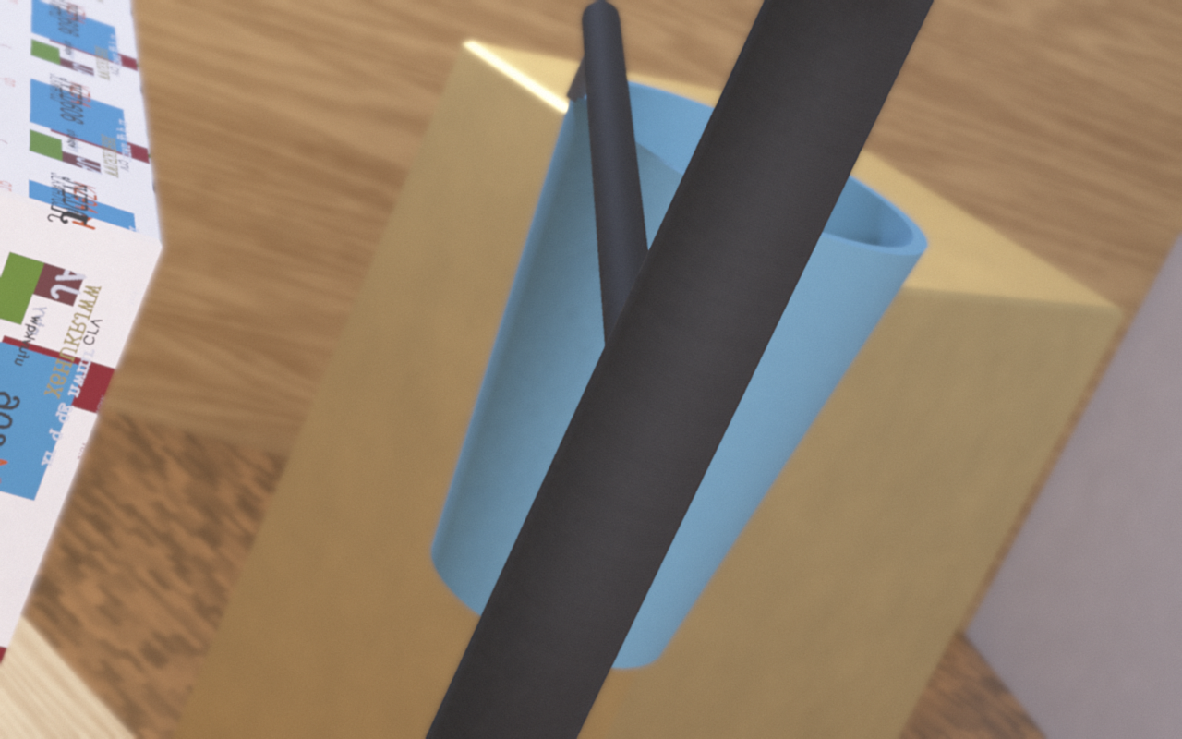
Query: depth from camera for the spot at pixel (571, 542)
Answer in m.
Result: 0.28 meters
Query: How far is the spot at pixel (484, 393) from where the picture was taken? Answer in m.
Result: 0.44 meters
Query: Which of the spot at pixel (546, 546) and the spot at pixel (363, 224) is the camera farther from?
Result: The spot at pixel (363, 224)
